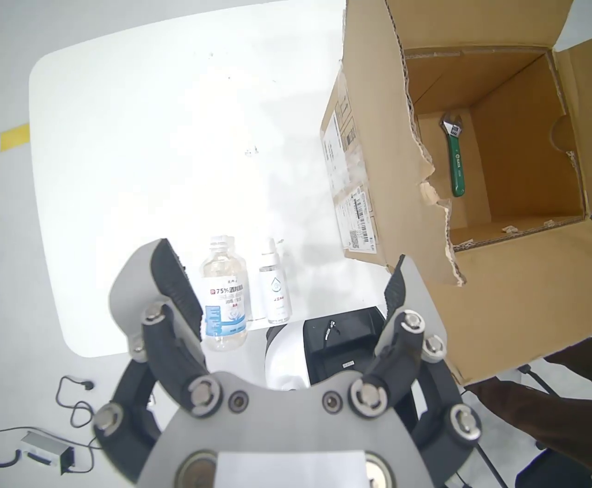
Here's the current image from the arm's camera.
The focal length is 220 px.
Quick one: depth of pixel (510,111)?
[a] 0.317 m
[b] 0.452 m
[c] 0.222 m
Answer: a
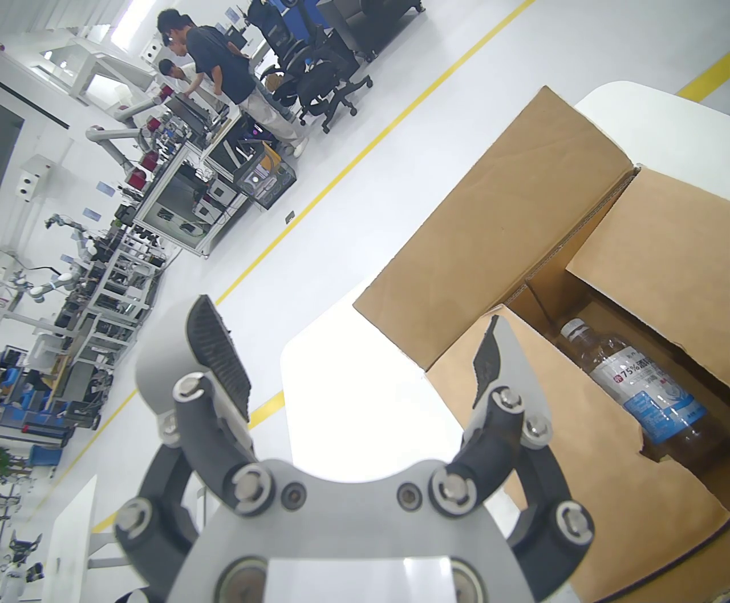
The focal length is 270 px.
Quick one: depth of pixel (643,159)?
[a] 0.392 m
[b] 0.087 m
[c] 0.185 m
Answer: a
